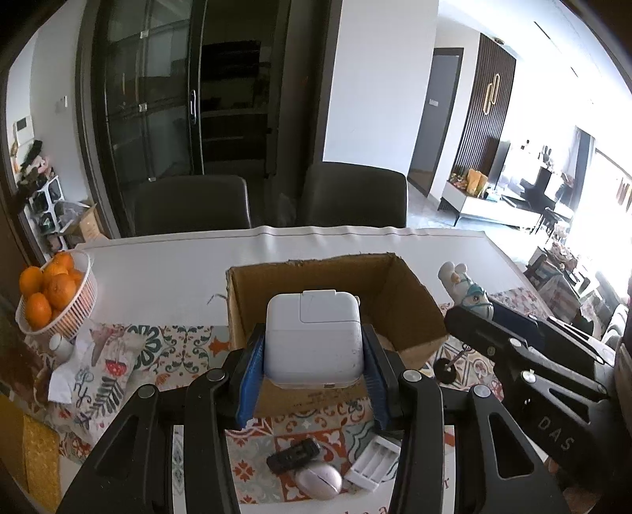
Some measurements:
open gripper how much for the white charger block at pixel (312,348), in centimetres? Tell me briefly. 4.2 cm, roughly.
I'd like the distance from the camera to the white charger block at pixel (312,348). (Unit: centimetres) Tell me briefly. Estimated at 9.8 cm.
Could you tell me how far apart the cardboard box at pixel (395,304) and the white charger block at pixel (312,348) really are, in centimetres? Tell me briefly. My estimate is 27.7 cm.
